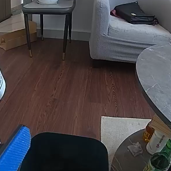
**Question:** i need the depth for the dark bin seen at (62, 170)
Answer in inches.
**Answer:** ~24.0 inches.

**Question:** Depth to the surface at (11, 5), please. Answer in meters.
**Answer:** ~2.567 meters.

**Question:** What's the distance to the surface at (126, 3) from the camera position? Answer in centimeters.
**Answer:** ~146.3 centimeters.

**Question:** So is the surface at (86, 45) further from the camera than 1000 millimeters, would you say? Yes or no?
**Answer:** Yes.

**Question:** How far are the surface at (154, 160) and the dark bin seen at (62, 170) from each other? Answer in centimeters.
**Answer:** ~33.7 centimeters.

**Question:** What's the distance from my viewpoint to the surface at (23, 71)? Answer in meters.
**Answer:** ~1.285 meters.

